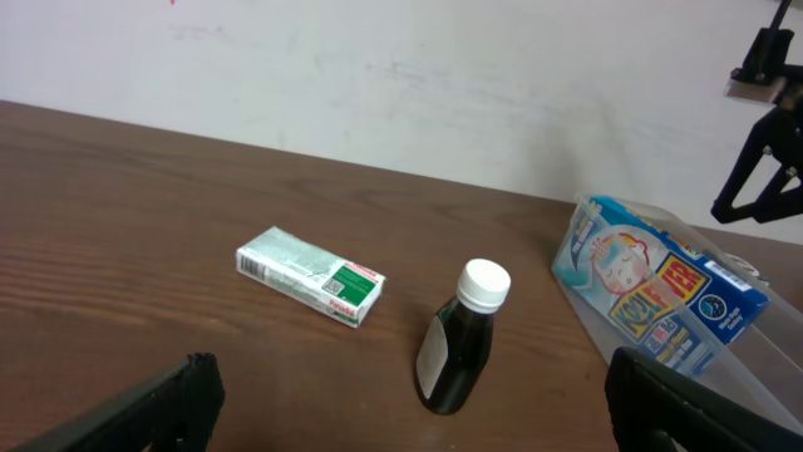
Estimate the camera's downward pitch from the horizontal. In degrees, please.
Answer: 30 degrees
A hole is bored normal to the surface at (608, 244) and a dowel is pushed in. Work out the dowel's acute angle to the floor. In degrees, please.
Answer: 9 degrees
